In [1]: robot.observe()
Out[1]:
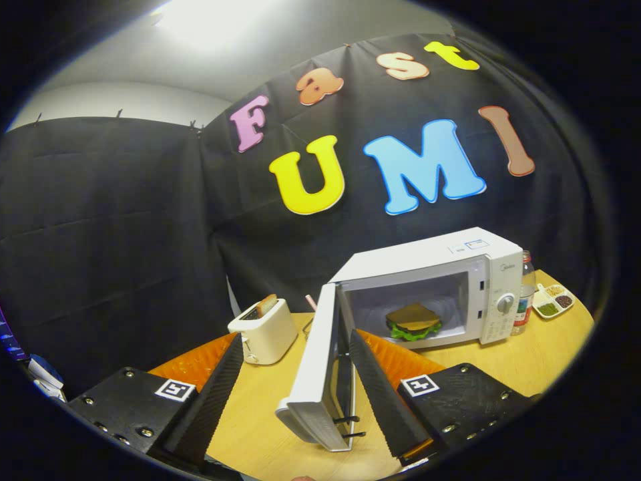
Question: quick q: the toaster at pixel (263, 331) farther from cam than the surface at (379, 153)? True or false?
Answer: False.

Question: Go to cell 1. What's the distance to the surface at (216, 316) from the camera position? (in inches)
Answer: 35.4 in.

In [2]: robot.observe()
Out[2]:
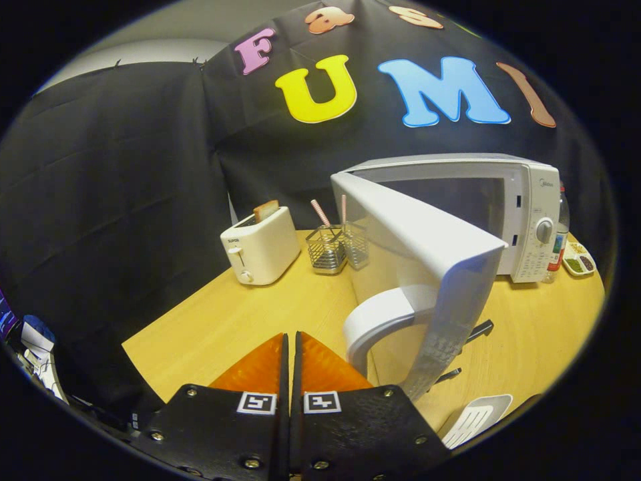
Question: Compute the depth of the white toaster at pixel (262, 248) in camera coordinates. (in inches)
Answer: 18.7 in.

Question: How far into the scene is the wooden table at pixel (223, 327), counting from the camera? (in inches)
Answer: 15.2 in.

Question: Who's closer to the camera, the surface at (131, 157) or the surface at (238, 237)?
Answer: The surface at (238, 237).

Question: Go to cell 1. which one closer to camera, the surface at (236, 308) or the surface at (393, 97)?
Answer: The surface at (393, 97).

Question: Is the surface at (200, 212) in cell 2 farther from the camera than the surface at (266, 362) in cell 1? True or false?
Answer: True.

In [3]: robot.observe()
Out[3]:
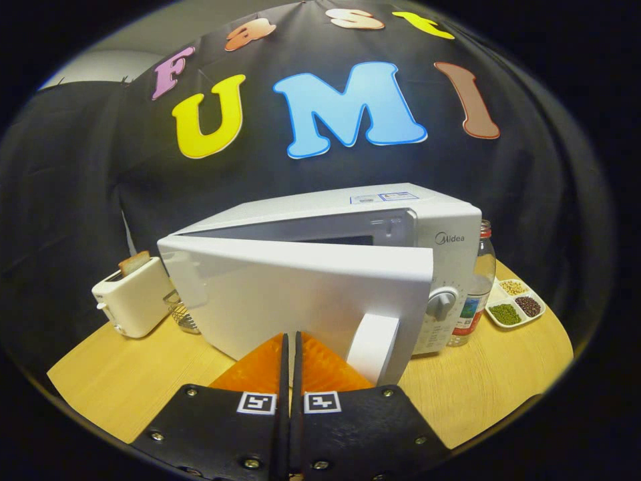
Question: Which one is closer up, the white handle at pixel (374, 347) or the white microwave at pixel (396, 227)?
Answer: The white handle.

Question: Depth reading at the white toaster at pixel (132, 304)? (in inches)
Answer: 13.0 in.

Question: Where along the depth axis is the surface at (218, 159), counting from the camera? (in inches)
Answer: 22.0 in.

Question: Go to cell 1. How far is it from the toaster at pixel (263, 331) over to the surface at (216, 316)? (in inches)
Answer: 21.7 in.

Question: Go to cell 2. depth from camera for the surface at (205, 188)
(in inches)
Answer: 33.3 in.

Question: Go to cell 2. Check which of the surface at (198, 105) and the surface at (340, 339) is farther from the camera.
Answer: The surface at (198, 105).

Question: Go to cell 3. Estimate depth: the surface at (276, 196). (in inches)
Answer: 22.5 in.

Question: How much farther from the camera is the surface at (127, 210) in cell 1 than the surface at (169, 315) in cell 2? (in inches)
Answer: 7.7 in.

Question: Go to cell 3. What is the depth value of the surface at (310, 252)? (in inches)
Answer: 5.4 in.

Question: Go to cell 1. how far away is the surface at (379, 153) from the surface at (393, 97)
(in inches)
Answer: 11.2 in.

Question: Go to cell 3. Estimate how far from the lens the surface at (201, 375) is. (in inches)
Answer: 10.0 in.

